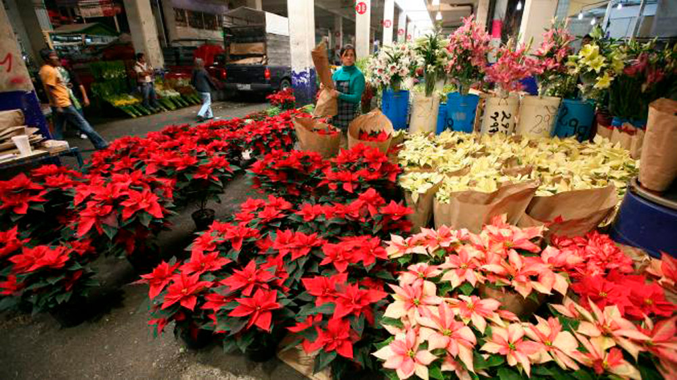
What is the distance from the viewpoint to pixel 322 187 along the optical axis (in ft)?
9.28

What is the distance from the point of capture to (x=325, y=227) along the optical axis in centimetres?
205

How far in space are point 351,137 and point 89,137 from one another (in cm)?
566

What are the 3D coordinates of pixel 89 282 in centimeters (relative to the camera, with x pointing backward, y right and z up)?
(-220, -181, -67)

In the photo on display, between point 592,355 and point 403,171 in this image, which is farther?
point 403,171

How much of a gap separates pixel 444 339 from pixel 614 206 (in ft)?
4.67

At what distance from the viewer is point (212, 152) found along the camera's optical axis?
125 inches

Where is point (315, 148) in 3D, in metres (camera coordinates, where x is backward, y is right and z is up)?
(-3.27, -0.25, 0.45)

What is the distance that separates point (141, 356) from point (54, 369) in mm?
544

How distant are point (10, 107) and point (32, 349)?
3.24m

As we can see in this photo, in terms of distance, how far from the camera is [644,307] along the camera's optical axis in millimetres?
1085

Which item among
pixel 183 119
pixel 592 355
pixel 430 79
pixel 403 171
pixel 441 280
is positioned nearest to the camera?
pixel 592 355

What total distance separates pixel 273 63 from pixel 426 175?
10.5 m

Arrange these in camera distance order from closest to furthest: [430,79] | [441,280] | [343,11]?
[441,280]
[430,79]
[343,11]

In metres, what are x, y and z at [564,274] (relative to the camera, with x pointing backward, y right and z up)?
(-1.29, 0.97, -0.36)

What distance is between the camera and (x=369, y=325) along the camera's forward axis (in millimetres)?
1617

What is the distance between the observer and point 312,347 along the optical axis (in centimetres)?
142

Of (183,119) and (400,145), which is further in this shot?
(183,119)

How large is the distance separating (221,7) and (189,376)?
22071 mm

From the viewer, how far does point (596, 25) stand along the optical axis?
2637mm

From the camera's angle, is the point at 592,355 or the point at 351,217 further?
the point at 351,217

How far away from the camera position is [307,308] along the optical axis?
1.57 m

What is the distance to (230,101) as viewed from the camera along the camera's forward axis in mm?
12492
